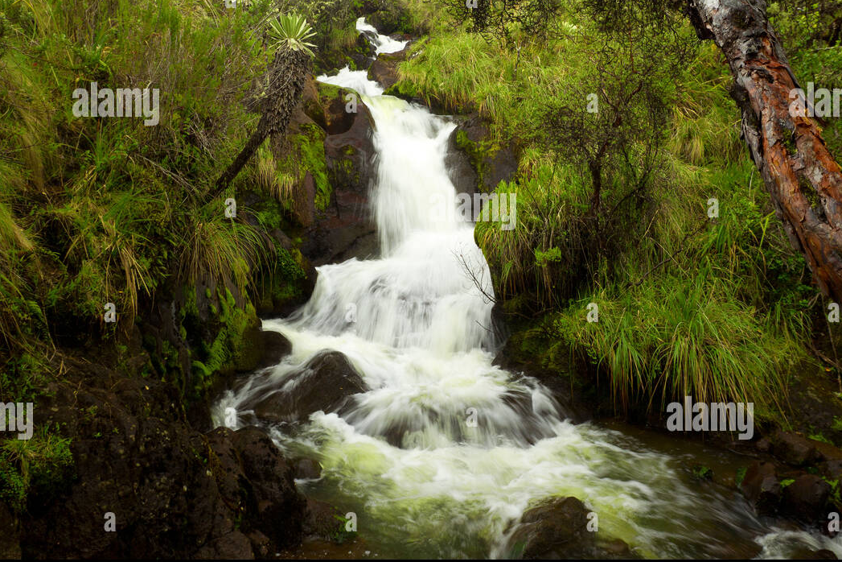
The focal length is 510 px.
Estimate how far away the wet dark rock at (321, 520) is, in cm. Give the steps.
Edges: (303, 521), (344, 521)
Actual size ≈ 28.9 cm
Size in the image = 344 − 303 = 41 px
Distance = focal length × actual size / size in the image = 510 × 28.9 / 41 = 359.5 cm
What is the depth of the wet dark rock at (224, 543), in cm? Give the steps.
Edges: (194, 555), (254, 554)
Actual size ≈ 33.4 cm
Size in the image = √((254 − 194)² + (555 − 554)²) = 60 px
Distance = focal length × actual size / size in the image = 510 × 33.4 / 60 = 283.9 cm
